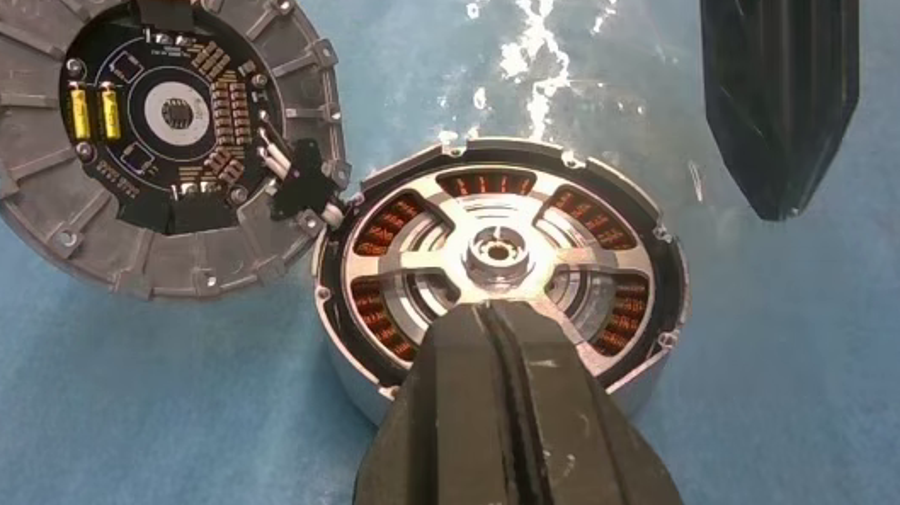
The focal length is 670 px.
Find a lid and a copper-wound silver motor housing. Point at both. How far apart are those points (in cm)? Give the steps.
Lid: at (152, 97), depth ≈ 16.1 cm
Copper-wound silver motor housing: at (492, 218), depth ≈ 17.8 cm
Gap in the image plane ≈ 8.9 cm
Depth gap = 17.8 − 16.1 = 1.7 cm
Distance = √(gap in the image plane² + depth gap²) = √(8.9² + 1.7²) = 9.1 cm
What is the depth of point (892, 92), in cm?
25.7
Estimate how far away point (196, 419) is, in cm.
17.7
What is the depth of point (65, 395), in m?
0.18
